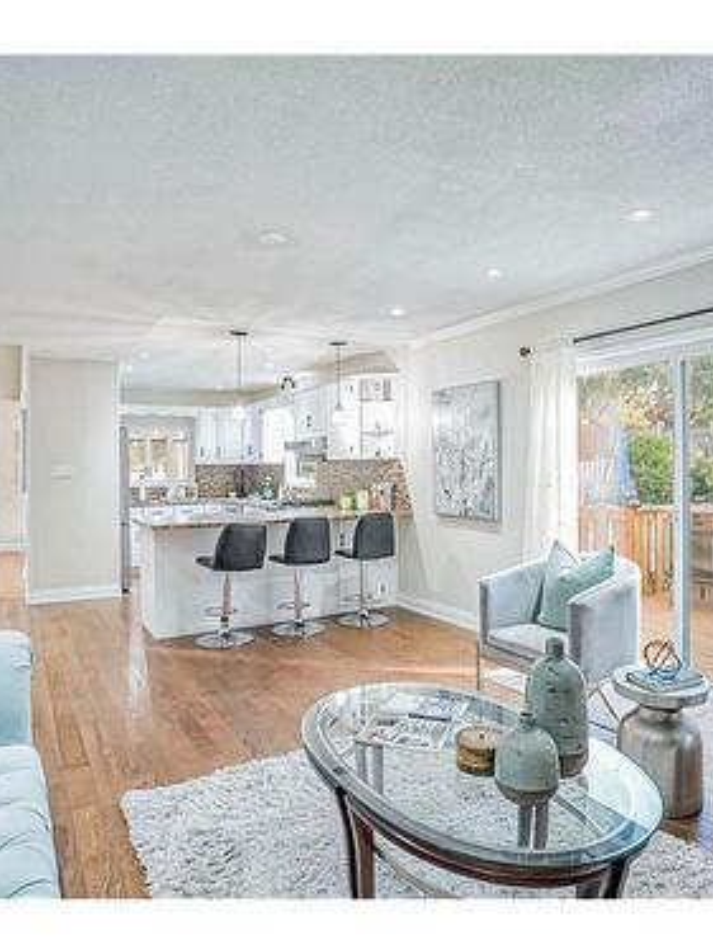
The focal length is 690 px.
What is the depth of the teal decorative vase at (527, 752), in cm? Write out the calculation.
Endpoints: (526, 711), (526, 804)
Real span ≈ 24.6 cm
Span in the image = 804 − 711 = 93 px
Distance = focal length × real span ÷ span in the image = 690 × 24.6 ÷ 93 = 182.5 cm
